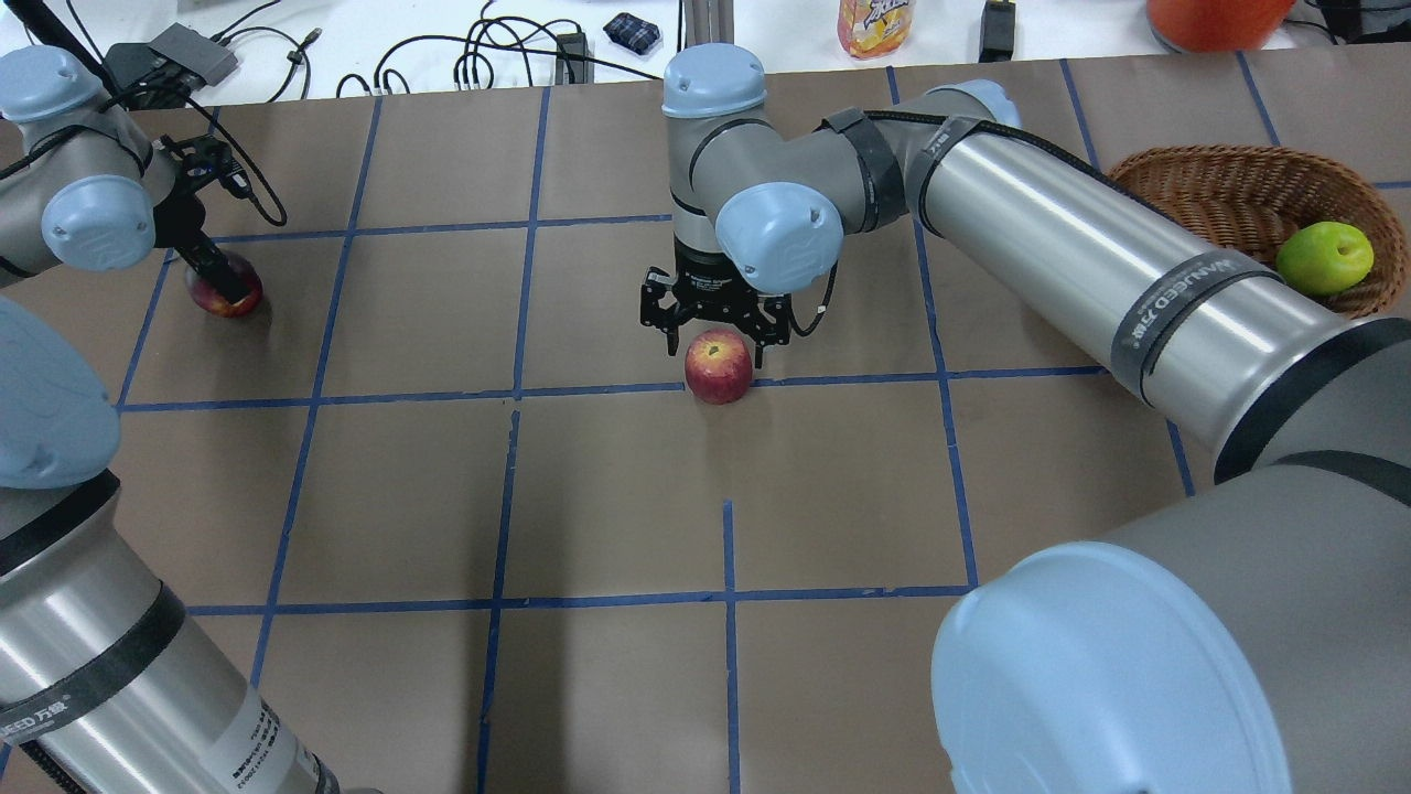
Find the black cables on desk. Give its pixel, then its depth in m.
(227, 33), 1.277 m
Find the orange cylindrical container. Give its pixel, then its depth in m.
(1201, 27), 1.100 m
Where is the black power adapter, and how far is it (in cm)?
(998, 24), 116.2 cm
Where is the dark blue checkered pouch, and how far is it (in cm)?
(635, 34), 121.1 cm
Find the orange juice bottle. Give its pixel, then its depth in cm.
(865, 28), 114.8 cm
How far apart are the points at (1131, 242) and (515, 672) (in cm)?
66.0
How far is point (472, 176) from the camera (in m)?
1.036
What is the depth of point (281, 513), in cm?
85.2
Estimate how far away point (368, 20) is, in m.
1.290
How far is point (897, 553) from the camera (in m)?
0.797
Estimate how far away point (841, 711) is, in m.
0.736
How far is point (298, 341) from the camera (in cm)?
94.3
